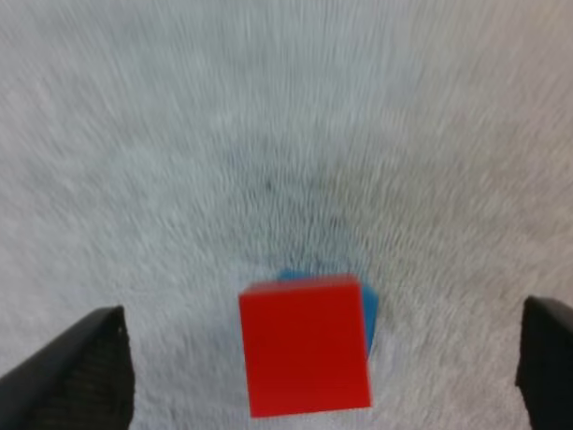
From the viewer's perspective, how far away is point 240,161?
25.9cm

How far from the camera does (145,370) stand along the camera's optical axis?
0.859 feet

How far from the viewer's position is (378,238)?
260mm

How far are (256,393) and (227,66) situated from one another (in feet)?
0.476

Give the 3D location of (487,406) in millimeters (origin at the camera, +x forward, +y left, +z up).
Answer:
(260, -92, -87)

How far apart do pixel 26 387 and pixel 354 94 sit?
206 millimetres

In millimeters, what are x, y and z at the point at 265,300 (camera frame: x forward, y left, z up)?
(185, 7, -28)

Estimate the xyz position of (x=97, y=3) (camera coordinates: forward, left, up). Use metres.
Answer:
(0.257, 0.084, 0.094)

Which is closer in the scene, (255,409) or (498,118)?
(255,409)

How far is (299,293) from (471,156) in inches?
4.74

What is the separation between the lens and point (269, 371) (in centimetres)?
18.5

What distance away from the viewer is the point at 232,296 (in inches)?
10.28

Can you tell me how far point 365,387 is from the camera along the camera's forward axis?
18.5 cm

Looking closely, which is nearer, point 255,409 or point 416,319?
point 255,409

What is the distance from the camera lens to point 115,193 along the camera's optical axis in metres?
0.260

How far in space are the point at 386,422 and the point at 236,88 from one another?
0.547ft

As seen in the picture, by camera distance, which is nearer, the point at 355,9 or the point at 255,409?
the point at 255,409

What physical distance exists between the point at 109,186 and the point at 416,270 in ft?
0.474

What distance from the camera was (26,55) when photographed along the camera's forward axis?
25.8cm

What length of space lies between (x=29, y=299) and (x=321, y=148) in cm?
14.9

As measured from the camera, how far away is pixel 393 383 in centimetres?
26.0
